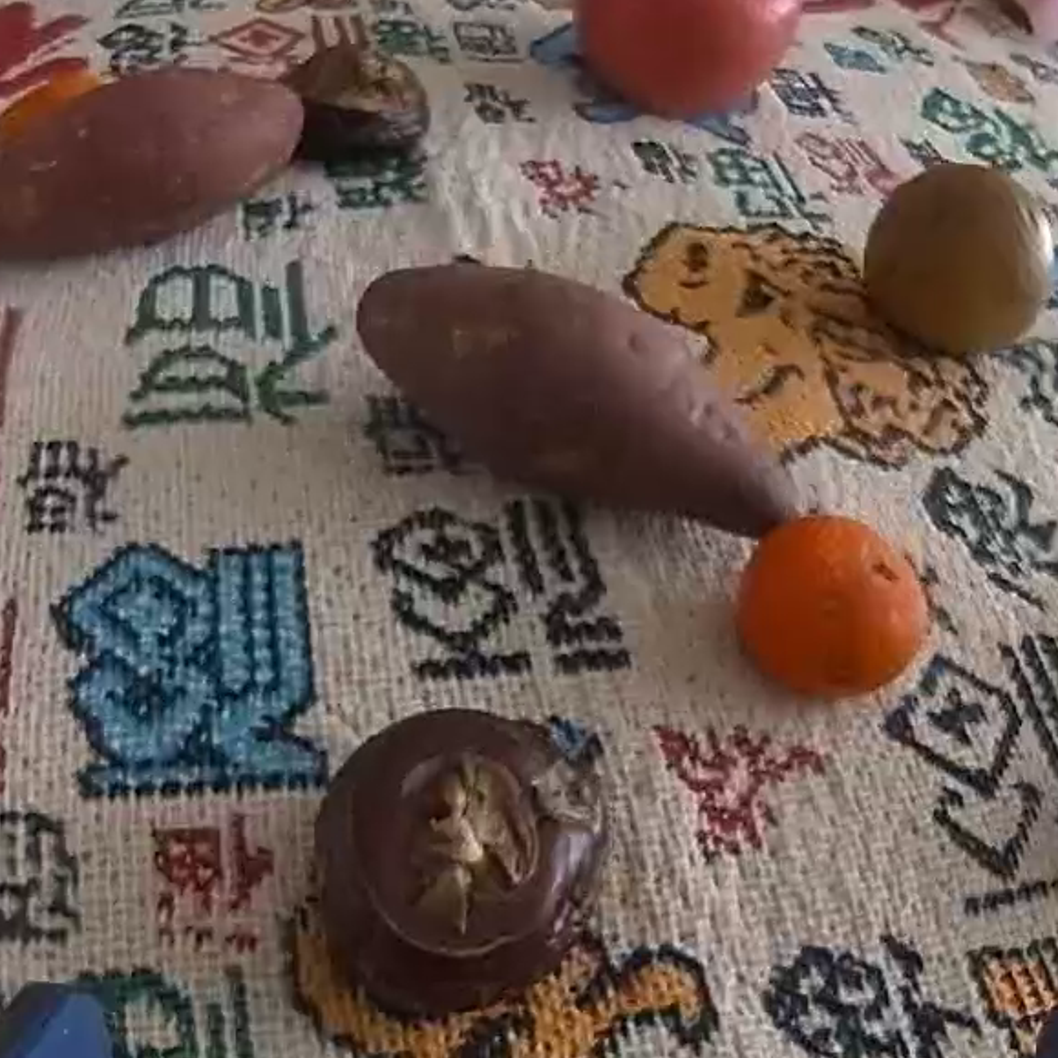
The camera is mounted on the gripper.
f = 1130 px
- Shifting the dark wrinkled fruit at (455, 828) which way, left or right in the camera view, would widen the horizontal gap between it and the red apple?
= left
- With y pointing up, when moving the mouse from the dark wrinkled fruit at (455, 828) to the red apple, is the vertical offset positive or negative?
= positive
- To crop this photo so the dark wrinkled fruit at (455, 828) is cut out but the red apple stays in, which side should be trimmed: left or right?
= left
